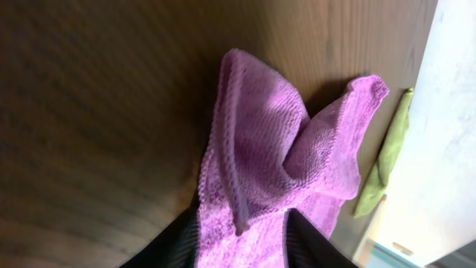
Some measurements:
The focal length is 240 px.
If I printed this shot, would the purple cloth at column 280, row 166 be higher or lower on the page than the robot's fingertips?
higher
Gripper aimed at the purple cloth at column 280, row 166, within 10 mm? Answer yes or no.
no
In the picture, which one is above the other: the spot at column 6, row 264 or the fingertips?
the fingertips
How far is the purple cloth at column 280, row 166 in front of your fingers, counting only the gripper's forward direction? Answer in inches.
0.8
